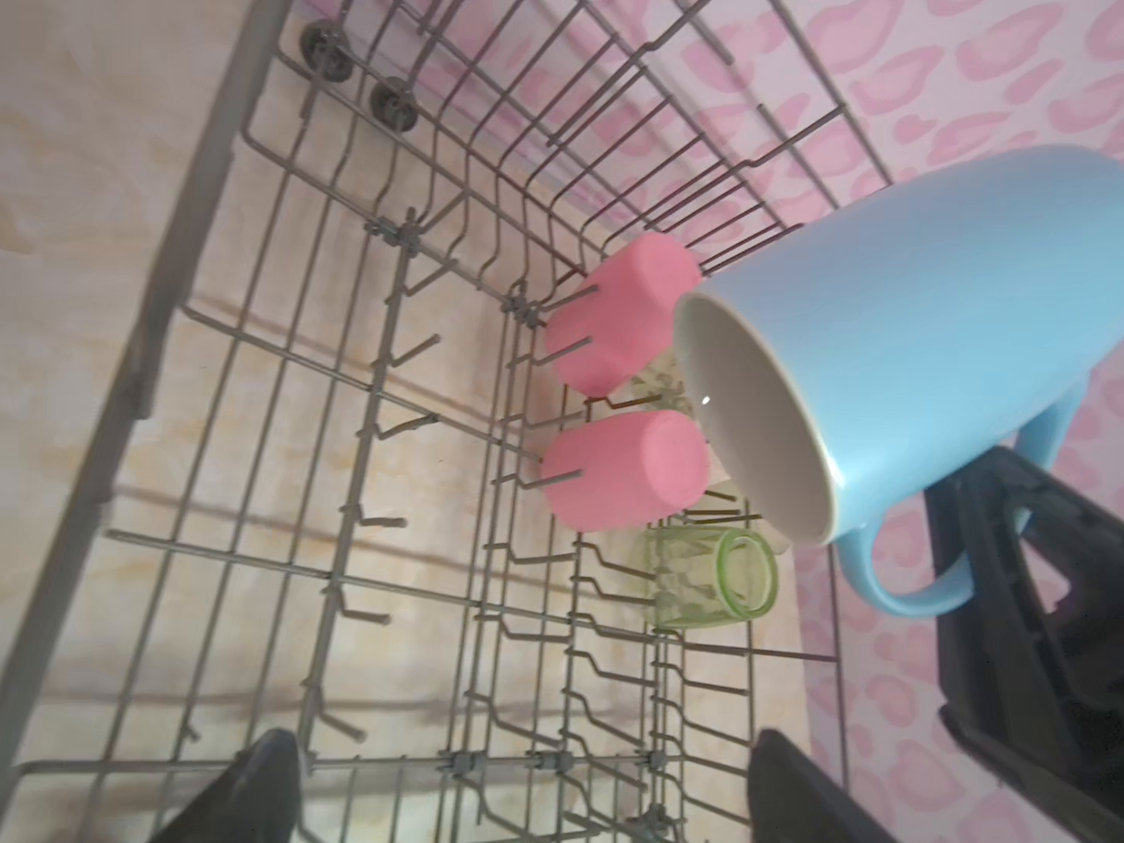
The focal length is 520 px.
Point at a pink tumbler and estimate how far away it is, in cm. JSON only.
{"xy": [643, 278], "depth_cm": 32.5}
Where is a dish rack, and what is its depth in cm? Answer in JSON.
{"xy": [308, 535], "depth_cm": 31.2}
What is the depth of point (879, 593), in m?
0.160
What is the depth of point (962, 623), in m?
0.165
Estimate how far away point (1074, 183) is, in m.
0.137
